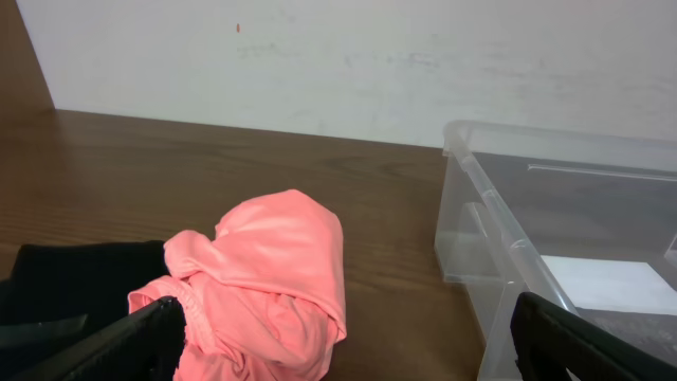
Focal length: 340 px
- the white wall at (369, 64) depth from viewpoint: 55.0 centimetres
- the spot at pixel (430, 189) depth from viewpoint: 49.2 centimetres
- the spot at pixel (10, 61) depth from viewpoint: 54.7 centimetres
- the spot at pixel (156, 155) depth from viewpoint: 50.9 centimetres
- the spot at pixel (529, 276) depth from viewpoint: 16.8 centimetres
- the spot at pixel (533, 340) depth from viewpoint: 8.4 centimetres
